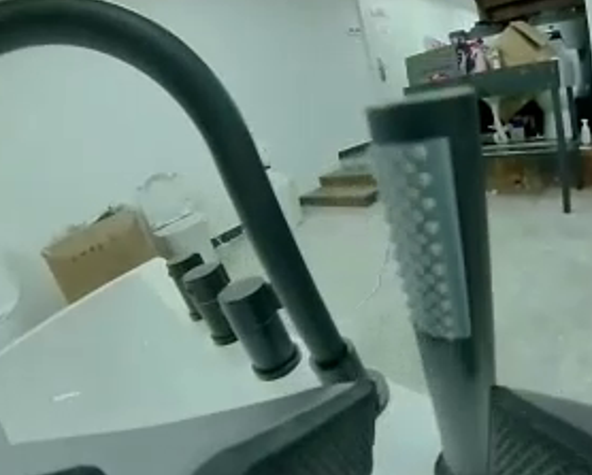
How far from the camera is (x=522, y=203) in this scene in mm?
1607

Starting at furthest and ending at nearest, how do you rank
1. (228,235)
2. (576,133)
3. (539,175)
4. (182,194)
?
(228,235) → (182,194) → (539,175) → (576,133)

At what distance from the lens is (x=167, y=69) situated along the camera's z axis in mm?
147

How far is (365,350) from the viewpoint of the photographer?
1.097 metres

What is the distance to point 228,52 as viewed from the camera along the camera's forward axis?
281.9 centimetres

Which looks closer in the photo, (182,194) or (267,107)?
(182,194)

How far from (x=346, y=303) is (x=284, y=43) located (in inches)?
110.65

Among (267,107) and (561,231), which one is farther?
(267,107)

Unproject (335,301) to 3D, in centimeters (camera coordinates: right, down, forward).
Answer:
(17.0, 29.3, 147.6)

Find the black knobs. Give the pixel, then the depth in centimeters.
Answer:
(235,301), 26.3 centimeters

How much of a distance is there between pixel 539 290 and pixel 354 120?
321.6cm

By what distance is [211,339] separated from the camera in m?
0.385

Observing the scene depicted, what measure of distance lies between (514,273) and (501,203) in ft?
2.830

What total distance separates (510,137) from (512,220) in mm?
725

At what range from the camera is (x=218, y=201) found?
2.932 m

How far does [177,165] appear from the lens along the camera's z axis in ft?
8.943

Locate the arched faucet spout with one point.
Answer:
(103, 39)

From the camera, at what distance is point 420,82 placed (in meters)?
2.258

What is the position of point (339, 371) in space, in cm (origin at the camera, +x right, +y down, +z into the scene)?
(2.3, 8.4, 19.6)
